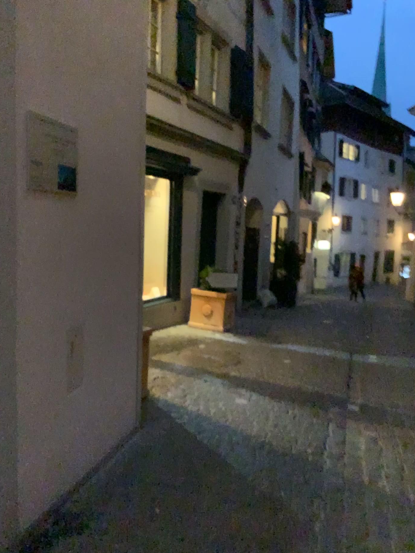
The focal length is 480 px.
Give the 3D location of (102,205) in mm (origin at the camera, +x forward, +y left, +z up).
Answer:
(2495, 547, 371)

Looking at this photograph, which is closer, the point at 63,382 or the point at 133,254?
the point at 63,382

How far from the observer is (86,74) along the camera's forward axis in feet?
7.33

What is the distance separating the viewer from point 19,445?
1899 mm

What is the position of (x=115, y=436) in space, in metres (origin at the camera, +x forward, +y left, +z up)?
(2.81, 0.53, -0.93)

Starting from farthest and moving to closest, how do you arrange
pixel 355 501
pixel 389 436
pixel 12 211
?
pixel 389 436 > pixel 355 501 > pixel 12 211

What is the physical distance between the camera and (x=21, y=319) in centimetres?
186

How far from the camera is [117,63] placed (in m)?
2.52

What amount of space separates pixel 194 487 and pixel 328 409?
1.67 meters

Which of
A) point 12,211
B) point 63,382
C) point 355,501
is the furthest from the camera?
point 355,501

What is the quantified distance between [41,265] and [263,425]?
80.8 inches

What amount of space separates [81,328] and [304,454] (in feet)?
5.17

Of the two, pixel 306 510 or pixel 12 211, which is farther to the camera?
pixel 306 510

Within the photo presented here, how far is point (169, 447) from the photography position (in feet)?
9.46

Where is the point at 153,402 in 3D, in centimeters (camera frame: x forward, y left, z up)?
(361, 40, -94)

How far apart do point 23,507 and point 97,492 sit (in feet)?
1.42

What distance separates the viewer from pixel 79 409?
7.75 ft

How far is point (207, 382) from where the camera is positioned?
4168 millimetres

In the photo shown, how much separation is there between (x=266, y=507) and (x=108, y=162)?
74.9 inches

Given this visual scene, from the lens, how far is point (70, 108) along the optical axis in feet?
6.90

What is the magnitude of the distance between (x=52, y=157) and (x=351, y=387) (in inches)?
133

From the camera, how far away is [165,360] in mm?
4737
